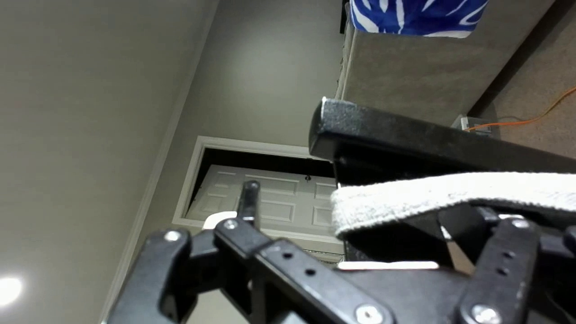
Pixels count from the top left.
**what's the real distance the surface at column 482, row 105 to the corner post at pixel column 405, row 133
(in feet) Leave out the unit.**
6.0

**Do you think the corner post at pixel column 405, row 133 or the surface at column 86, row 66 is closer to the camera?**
corner post at pixel column 405, row 133

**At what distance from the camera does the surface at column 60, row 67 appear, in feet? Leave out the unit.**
6.5

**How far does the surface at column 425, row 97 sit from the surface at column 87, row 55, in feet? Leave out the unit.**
7.0

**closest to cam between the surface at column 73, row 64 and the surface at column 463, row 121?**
surface at column 463, row 121

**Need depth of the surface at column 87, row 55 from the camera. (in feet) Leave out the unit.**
7.2

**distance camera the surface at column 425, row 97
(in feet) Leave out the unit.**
5.1

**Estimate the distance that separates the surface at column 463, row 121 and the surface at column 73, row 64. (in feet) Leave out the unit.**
7.7

